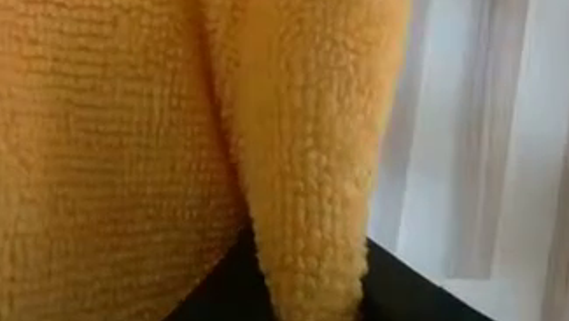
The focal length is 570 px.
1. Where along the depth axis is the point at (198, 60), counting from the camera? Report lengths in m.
about 0.092m
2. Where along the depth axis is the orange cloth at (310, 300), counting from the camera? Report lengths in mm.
about 78mm
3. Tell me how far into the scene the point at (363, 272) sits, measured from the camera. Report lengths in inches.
about 3.2in
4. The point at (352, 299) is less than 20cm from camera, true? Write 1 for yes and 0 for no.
1
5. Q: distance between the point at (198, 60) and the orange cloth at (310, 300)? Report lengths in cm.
about 4.2cm
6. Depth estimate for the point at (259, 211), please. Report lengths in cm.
about 8.3cm
